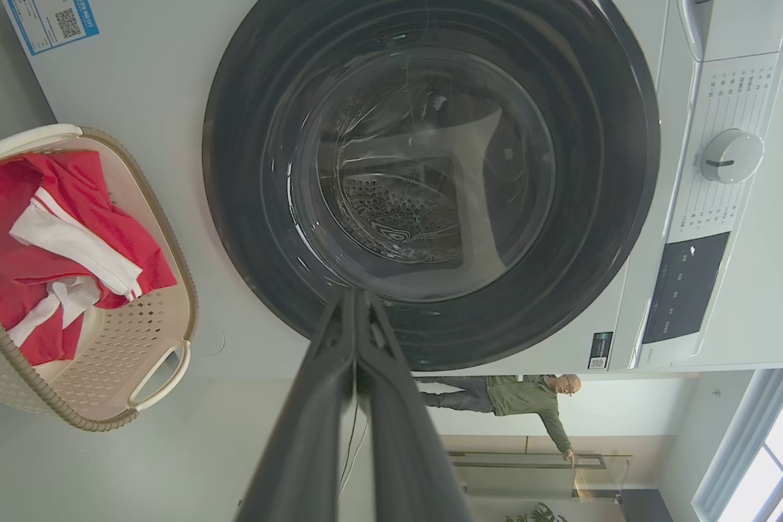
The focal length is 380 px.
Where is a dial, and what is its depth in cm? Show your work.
Position in the image: (734, 151)
Edges: (723, 182), (741, 130)
Size in the image = √((741 − 723)² + (182 − 130)²) = 55 px
Actual size ≈ 4.2 cm
Distance from the camera = focal length × actual size ÷ size in the image = 380 × 4.2 ÷ 55 = 29.0 cm
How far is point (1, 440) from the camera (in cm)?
37.8
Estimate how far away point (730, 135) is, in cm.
29.1
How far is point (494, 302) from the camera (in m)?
0.380
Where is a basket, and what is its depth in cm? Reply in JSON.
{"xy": [84, 389], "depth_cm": 36.9}
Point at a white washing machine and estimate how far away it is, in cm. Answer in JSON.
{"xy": [392, 116], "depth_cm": 35.3}
